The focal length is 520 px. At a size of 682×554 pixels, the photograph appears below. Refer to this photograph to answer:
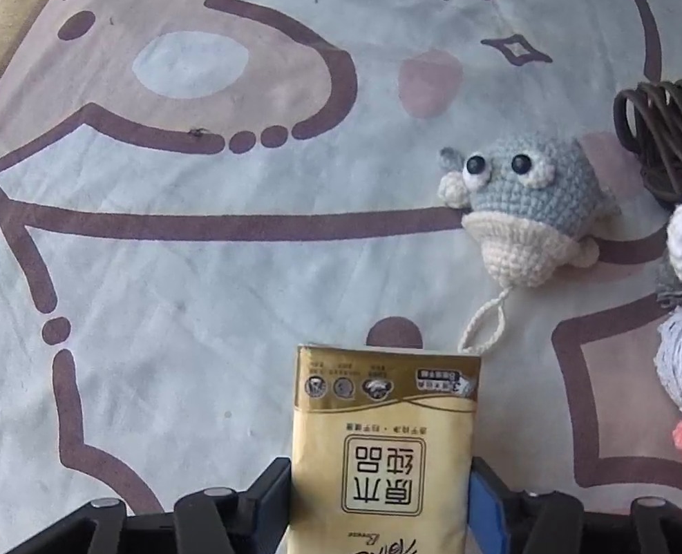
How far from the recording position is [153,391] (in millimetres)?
191

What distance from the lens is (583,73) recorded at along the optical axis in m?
0.243

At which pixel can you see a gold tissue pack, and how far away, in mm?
(381, 468), 134 mm

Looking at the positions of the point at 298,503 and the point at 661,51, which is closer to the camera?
the point at 298,503

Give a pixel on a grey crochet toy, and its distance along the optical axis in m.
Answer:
(519, 206), 0.171 m

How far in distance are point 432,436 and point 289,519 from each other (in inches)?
1.83

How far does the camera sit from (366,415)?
0.138 metres

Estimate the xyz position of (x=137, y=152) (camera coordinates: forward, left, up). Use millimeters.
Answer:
(225, 95, 61)

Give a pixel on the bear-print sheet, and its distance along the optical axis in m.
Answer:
(173, 261), 0.207 m

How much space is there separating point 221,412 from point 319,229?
0.269 ft

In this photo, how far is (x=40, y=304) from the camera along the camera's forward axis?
0.669ft

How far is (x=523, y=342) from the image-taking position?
196 mm

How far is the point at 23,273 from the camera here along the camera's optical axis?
20.9 cm

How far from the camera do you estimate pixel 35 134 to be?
0.770 ft

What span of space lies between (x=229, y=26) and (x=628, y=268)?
0.761 feet

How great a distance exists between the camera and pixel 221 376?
193 millimetres

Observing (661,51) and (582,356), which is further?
(661,51)

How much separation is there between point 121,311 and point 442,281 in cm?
13.2

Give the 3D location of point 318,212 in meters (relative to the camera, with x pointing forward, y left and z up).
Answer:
(0.213, 0.009, 0.027)

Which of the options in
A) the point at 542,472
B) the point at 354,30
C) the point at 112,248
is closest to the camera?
the point at 542,472
